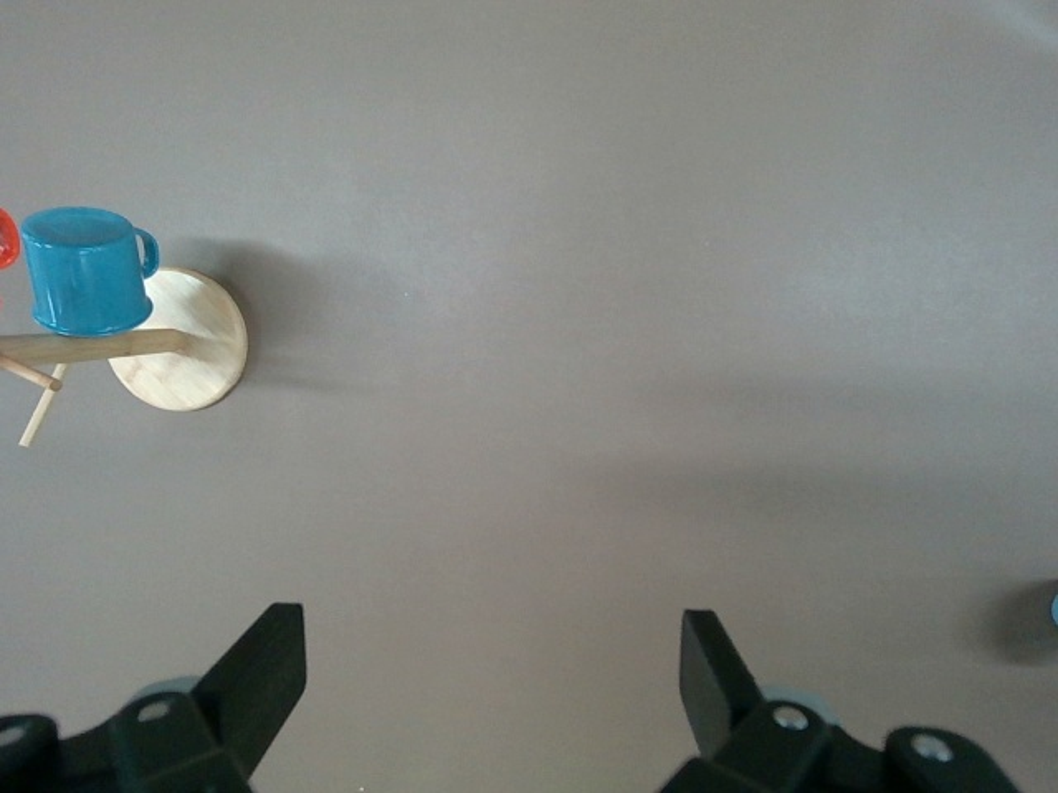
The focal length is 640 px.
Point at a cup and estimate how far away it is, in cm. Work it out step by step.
Location: (86, 265)
Edges: (90, 208), (90, 336)
Size in pixels = 336 - 208 = 128 px
True size: about 8.9 cm
Depth = focal length * true size / size in pixels = 640 * 8.9 / 128 = 44.5 cm
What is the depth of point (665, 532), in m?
0.602
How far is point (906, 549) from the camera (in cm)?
59.6
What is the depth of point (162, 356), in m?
0.581
